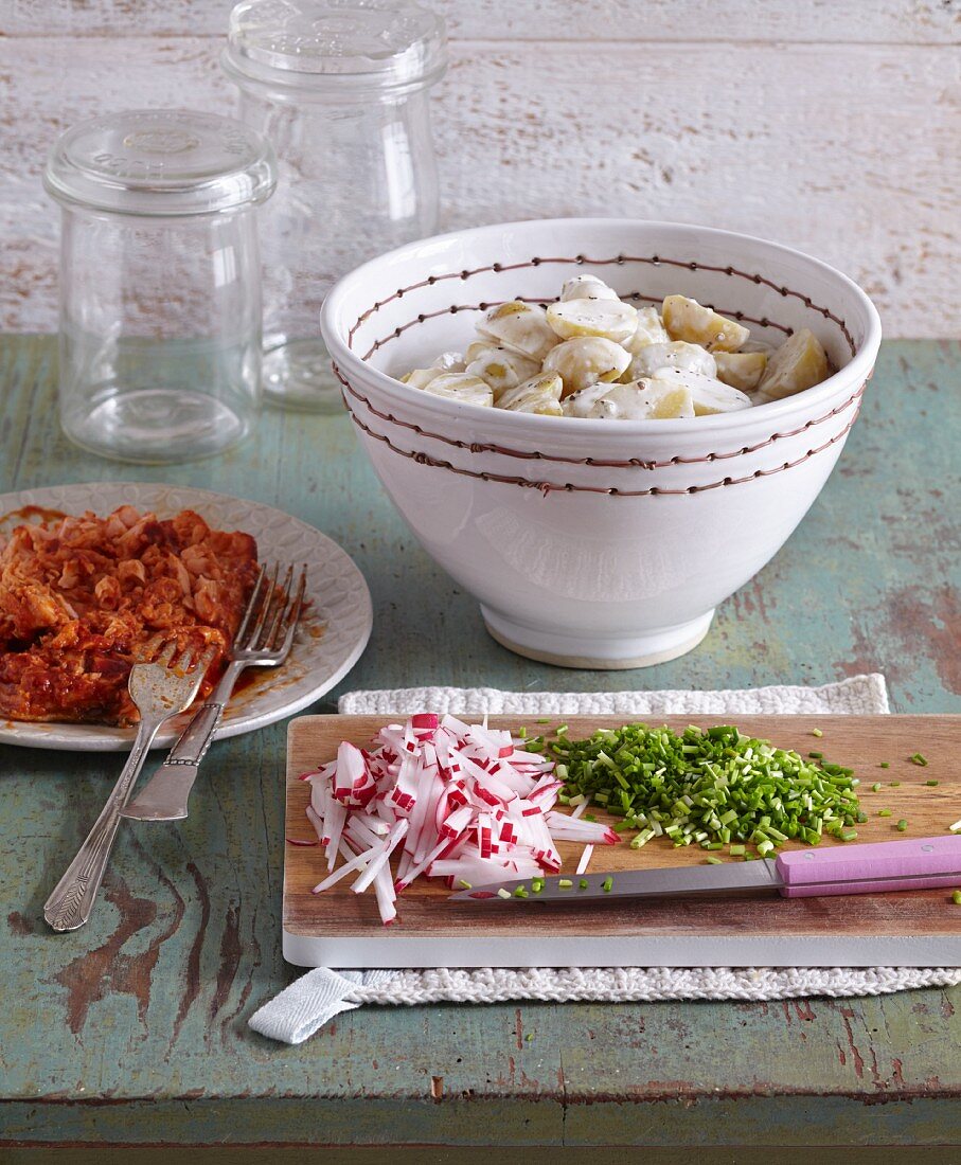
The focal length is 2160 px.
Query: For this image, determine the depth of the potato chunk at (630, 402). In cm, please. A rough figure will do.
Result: The potato chunk at (630, 402) sits about 82 centimeters away.
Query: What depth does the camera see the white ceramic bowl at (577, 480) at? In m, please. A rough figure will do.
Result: About 0.80 meters from the camera.
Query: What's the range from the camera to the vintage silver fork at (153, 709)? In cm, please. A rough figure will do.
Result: It's about 83 centimeters away.
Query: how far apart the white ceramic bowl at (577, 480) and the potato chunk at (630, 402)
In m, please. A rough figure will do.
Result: ~0.04 meters
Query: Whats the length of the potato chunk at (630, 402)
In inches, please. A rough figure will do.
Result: That's around 2 inches.
